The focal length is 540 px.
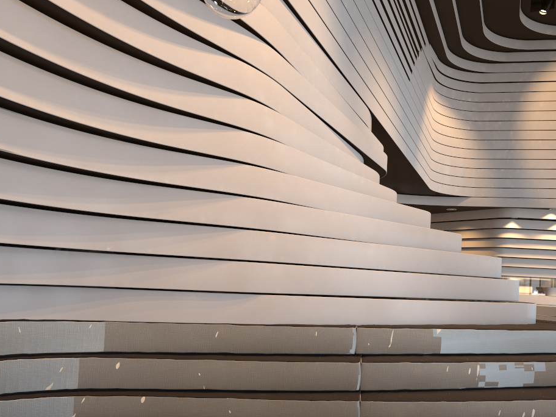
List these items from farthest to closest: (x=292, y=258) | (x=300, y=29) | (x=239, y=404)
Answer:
1. (x=300, y=29)
2. (x=292, y=258)
3. (x=239, y=404)

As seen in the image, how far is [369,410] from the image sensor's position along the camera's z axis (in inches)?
109

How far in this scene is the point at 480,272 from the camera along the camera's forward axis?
427cm

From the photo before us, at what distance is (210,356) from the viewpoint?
112 inches

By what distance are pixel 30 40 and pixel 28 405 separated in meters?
1.62

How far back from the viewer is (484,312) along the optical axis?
390cm

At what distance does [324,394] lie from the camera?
2877 millimetres

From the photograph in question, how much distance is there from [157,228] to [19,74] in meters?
0.99

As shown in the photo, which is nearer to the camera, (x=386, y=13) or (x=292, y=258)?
(x=292, y=258)

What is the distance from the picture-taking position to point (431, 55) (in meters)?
9.52

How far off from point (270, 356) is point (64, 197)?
138 cm

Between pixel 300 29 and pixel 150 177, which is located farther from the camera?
pixel 300 29

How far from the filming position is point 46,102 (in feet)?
7.32

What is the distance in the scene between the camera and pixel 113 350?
2.71m

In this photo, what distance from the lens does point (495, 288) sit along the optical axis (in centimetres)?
421

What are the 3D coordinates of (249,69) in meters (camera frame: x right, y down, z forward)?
(-0.16, -0.76, 3.04)

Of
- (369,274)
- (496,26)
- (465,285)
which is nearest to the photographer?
(369,274)

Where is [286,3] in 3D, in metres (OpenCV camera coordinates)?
(0.05, -1.27, 3.50)

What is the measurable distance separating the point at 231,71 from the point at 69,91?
905 mm

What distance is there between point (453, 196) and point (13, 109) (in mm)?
9221

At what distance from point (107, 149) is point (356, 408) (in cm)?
182

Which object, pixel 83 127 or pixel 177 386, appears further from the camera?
pixel 177 386

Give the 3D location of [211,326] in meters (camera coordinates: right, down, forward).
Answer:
(-0.36, 0.64, 2.88)
